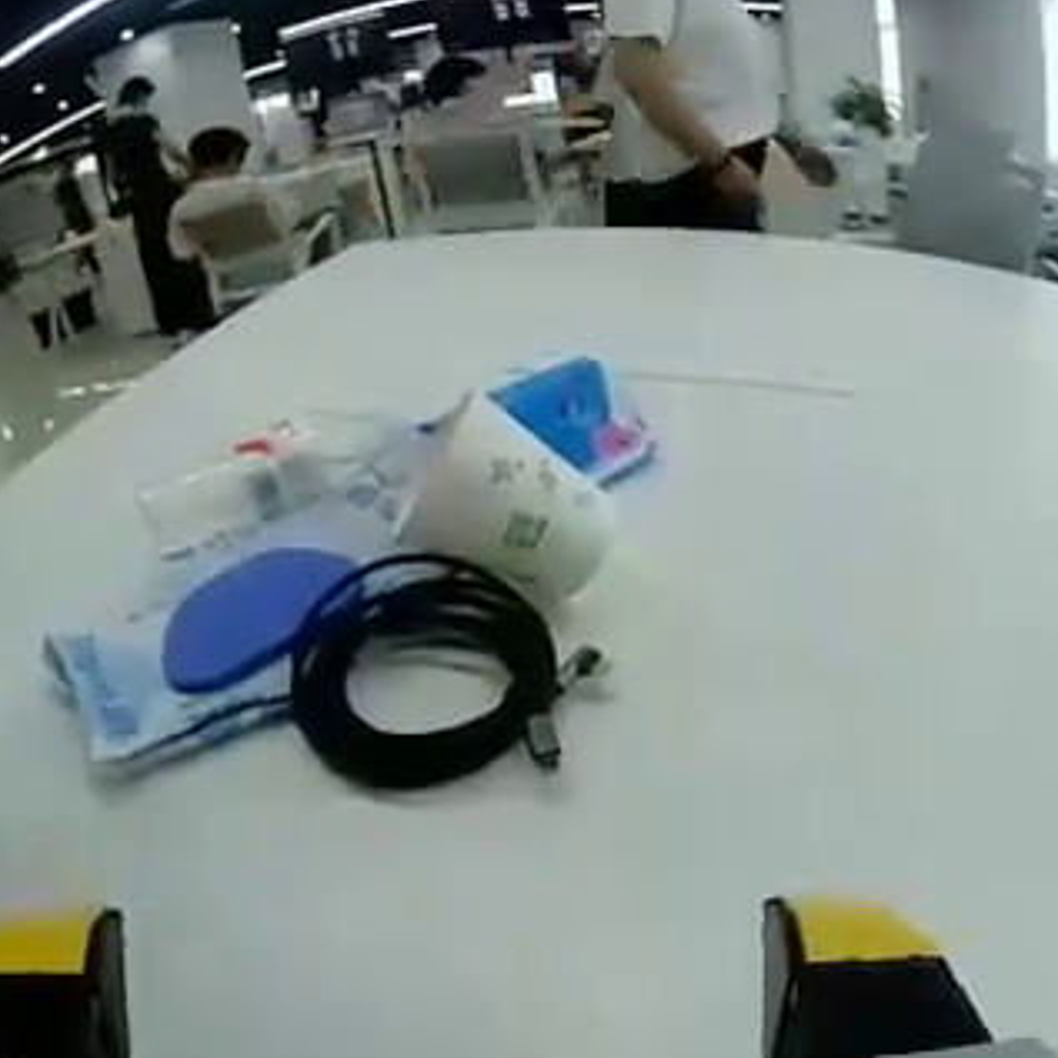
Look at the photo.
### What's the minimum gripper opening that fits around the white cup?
Approx. 5.7 centimeters.

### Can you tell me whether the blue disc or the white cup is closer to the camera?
The white cup.

